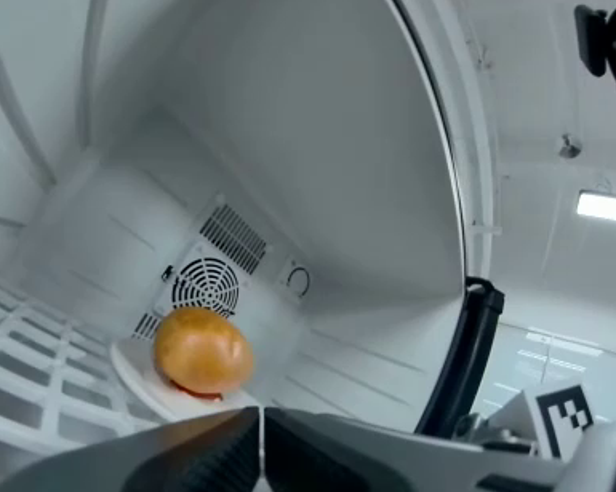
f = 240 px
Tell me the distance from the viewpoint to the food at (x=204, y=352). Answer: 13.0 cm
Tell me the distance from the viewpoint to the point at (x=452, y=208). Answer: 19.4 cm
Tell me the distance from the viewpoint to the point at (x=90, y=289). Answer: 16.0 cm
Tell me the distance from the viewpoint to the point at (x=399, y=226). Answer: 23.8 cm
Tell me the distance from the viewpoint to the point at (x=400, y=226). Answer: 23.7 cm
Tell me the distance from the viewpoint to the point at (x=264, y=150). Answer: 22.8 cm
